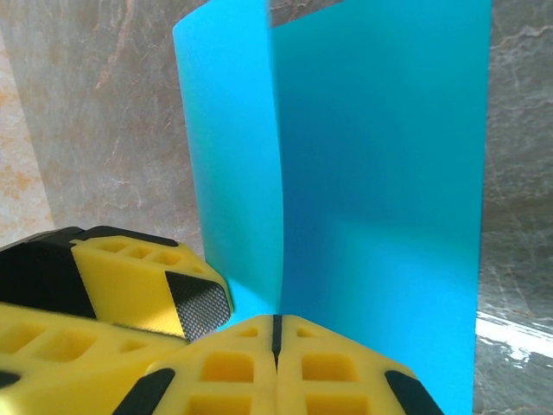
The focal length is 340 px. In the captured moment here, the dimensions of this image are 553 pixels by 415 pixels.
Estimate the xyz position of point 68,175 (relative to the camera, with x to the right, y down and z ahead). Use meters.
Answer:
(-0.261, -0.036, 0.414)

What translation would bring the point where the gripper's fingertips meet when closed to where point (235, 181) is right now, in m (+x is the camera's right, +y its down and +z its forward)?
(-0.015, -0.043, 0.016)

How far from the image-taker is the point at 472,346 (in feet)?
0.334

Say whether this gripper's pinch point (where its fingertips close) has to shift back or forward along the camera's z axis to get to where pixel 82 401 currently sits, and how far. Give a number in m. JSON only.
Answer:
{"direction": "back", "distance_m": 0.025}

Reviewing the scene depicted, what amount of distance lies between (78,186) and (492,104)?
0.421 m

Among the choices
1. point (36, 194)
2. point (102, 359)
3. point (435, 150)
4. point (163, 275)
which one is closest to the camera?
point (102, 359)

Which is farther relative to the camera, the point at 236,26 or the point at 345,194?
the point at 345,194

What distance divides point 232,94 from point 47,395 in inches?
3.38

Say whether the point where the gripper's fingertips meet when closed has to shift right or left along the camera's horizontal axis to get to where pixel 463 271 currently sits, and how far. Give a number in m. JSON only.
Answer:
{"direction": "right", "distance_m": 0.053}

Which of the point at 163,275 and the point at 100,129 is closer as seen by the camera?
the point at 163,275

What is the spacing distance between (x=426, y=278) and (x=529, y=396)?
4.0 centimetres

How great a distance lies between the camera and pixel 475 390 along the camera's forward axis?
0.343 ft

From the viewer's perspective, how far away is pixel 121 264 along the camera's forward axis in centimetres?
12.2

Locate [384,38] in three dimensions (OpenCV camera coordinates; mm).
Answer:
(31, -49, 99)

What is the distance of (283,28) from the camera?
12.4cm

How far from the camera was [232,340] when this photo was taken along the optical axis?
0.245ft

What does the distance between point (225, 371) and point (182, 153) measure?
151 mm

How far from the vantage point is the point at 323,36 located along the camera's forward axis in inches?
4.45

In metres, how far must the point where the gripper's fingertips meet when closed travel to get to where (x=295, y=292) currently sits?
0.057

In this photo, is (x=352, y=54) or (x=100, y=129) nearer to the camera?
(x=352, y=54)

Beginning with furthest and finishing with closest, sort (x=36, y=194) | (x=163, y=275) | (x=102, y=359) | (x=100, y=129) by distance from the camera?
(x=36, y=194)
(x=100, y=129)
(x=163, y=275)
(x=102, y=359)

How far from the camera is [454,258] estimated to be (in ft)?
0.325

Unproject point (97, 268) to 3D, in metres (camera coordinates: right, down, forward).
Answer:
(-0.068, 0.024, 0.124)

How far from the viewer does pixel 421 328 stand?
0.366 ft

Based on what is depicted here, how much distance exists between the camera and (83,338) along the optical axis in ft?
0.271

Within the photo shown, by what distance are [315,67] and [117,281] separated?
10.5 centimetres
